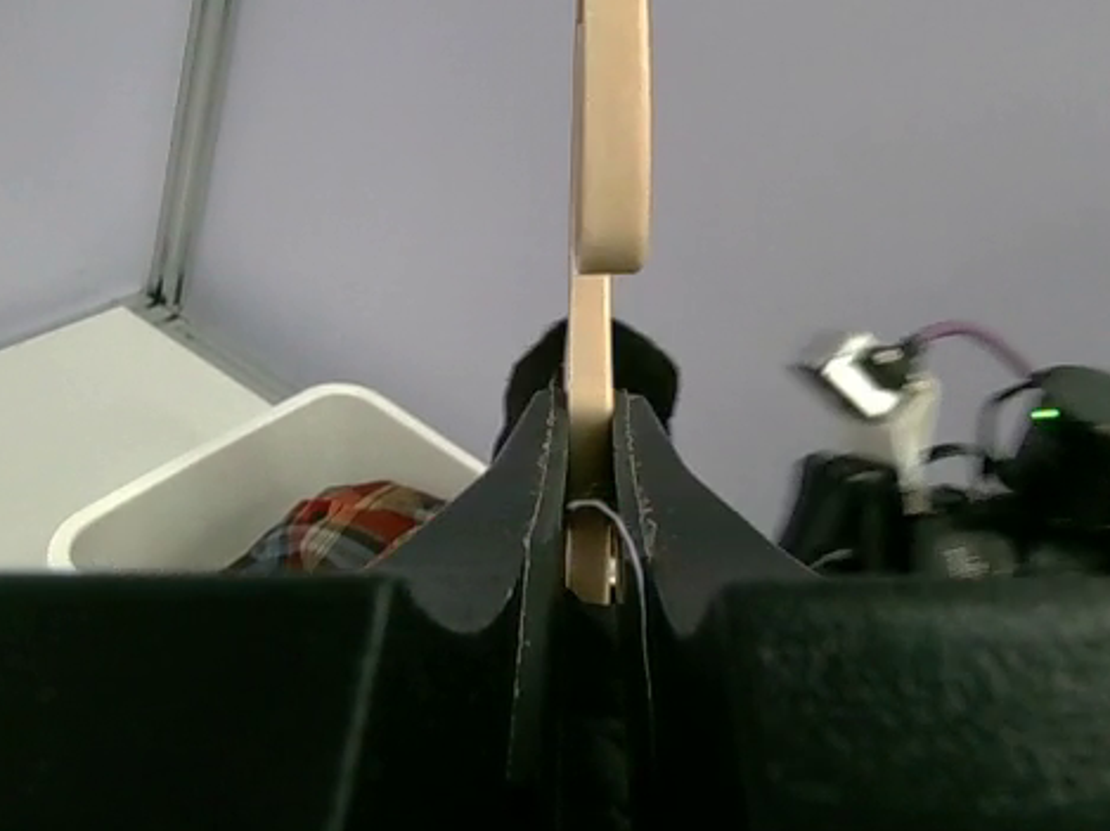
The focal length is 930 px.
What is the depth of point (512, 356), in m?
0.89
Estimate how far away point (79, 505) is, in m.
0.75
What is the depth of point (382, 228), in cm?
91.0
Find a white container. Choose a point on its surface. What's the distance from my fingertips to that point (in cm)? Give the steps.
Where the fingertips would meet: pixel (597, 422), depth ~ 14.9 cm
White container: pixel (192, 512), depth ~ 63.2 cm
Forward = object depth - fingertip depth = 63.2 - 14.9 = 48.3 cm
Right of the fingertips ~ -28.5 cm
Down from the fingertips ~ 12.6 cm
Straight-line distance = sqrt(forward**2 + right**2 + down**2) = sqrt(48.3**2 + (-28.5)**2 + 12.6**2) = 57.5 cm
